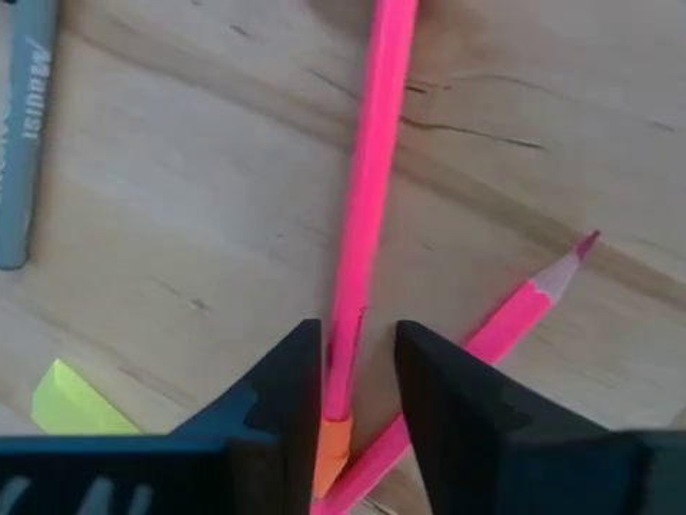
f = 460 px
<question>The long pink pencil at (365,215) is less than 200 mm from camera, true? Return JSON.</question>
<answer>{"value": true}</answer>
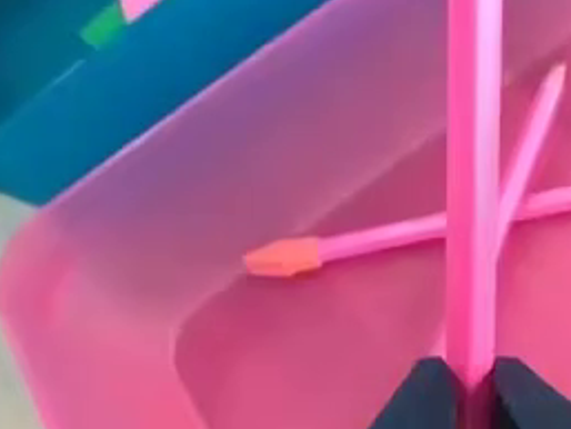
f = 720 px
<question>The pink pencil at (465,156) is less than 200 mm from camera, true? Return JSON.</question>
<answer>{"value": true}</answer>
